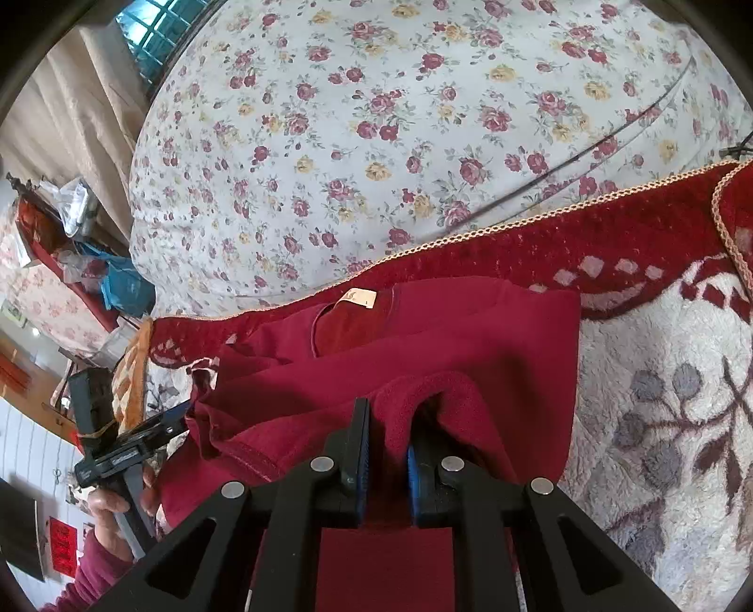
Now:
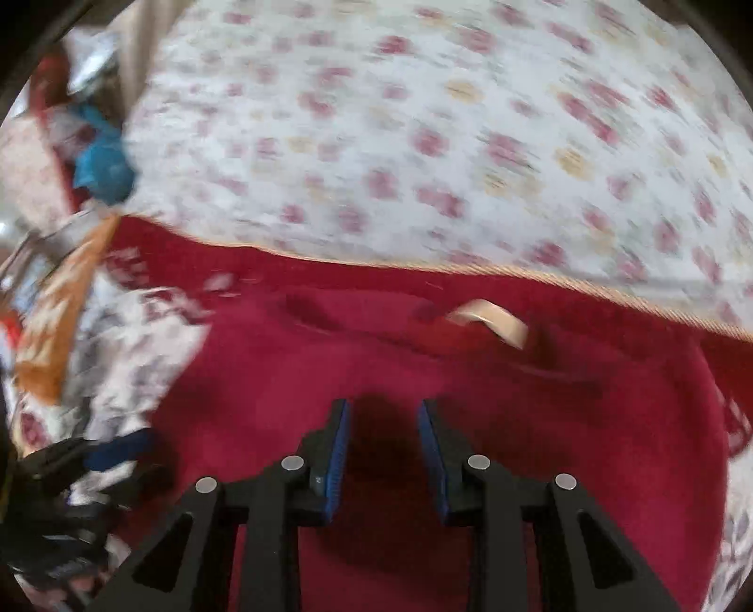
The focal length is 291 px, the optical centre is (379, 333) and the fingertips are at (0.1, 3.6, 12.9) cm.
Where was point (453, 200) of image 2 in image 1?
[331, 235]
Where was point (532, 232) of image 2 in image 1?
[381, 229]
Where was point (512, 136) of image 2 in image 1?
[338, 178]
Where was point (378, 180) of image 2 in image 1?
[289, 242]
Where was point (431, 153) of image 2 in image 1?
[305, 214]
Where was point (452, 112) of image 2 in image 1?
[303, 182]
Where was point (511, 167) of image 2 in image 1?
[347, 197]
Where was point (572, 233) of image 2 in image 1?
[402, 215]
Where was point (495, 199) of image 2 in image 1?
[350, 222]
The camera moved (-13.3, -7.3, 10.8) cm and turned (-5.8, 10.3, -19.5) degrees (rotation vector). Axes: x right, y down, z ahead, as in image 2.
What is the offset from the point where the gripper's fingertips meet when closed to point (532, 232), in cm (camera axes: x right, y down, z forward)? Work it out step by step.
Match in image 1: (381, 229)
Lens distortion: too large to triangulate
Estimated depth ~ 20.1 cm
Right of the camera ~ 12.4 cm
Down from the camera ~ -8.2 cm
Offset = (right, down, depth) - fingertips = (12.4, -8.2, 20.1) - (0.1, 3.6, 12.9) = (12.3, -11.8, 7.2) cm
Between the fingers? no
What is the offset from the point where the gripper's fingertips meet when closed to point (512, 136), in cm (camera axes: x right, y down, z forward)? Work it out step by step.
Match in image 1: (338, 178)
Lens distortion: too large to triangulate
Estimated depth ~ 17.0 cm
Right of the camera ~ 10.4 cm
Down from the camera ~ -15.4 cm
Offset = (right, down, depth) - fingertips = (10.4, -15.4, 17.0) - (0.1, 3.6, 12.9) = (10.3, -19.0, 4.1) cm
Between the fingers? no
